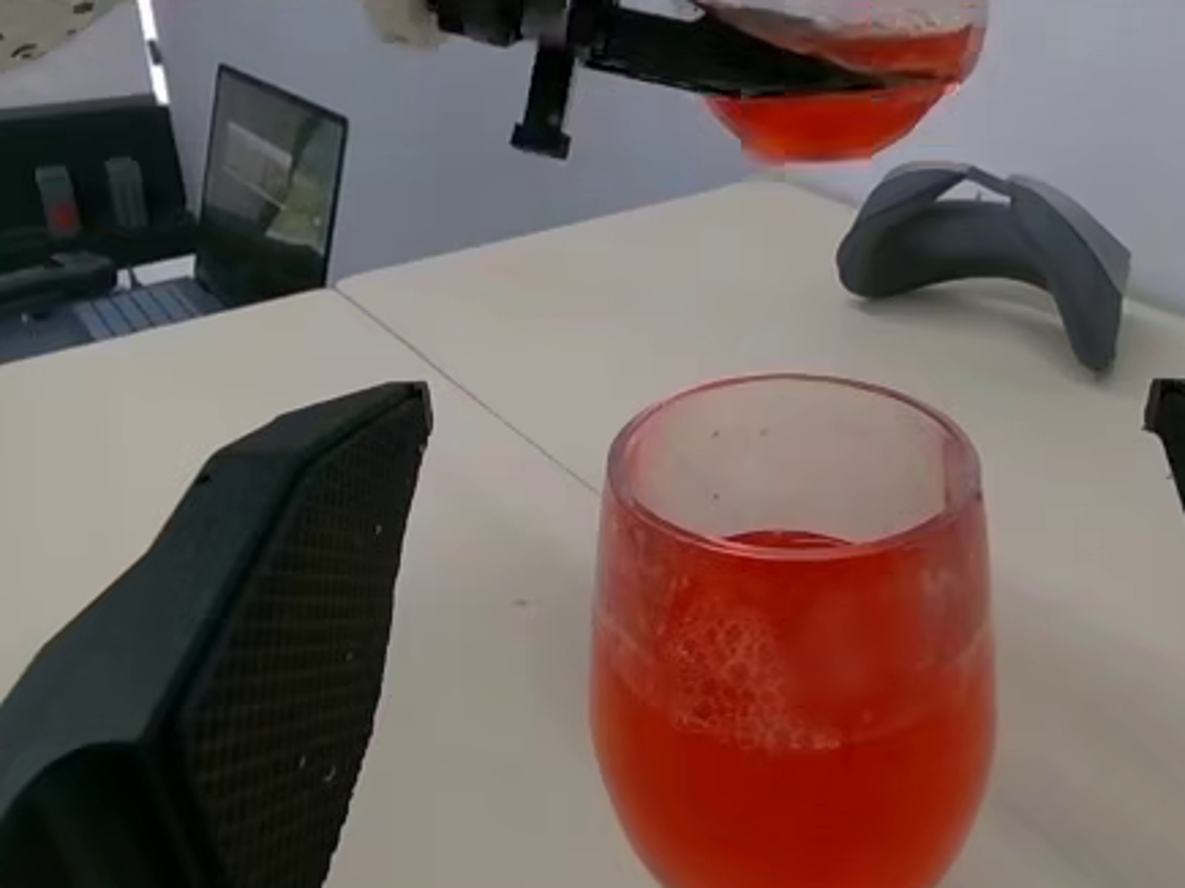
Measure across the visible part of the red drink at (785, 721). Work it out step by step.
Physical size ≈ 7.4 cm
Opposite edges: (592, 721), (992, 721)
Size in the image = 992 - 592 = 400 px
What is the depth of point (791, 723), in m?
0.179
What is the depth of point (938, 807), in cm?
19.1
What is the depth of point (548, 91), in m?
0.240
